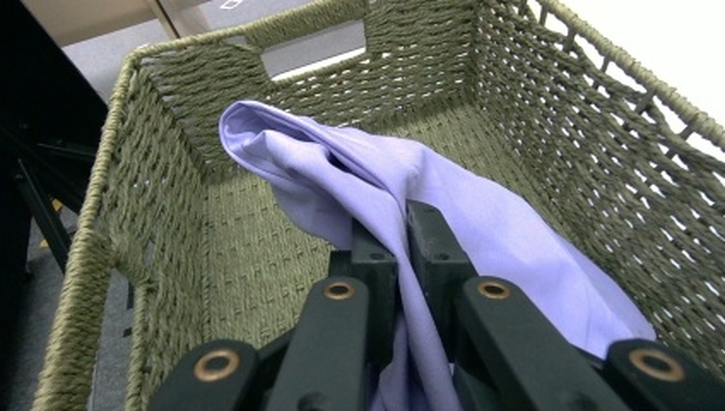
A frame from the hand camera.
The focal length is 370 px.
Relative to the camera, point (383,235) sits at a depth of 90 mm.
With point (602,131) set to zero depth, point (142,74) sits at 62 mm.
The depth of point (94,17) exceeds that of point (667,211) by 1139 mm.
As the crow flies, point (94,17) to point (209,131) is 1431 mm.
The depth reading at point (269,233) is 285 mm.
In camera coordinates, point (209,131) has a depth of 301 mm.
